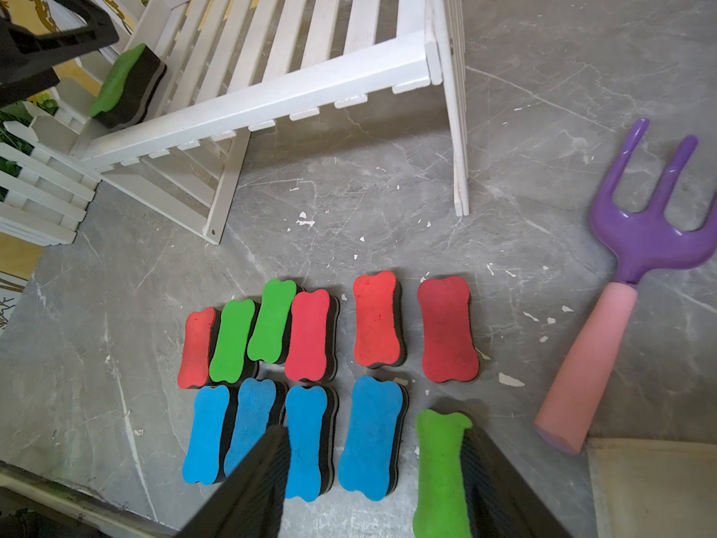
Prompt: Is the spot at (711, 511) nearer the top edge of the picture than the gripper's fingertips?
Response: No.

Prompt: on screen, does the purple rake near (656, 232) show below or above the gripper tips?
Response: Above.

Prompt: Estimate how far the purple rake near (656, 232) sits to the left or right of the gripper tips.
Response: Right by 19.2 cm.

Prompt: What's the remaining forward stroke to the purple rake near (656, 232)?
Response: 13.2 cm.

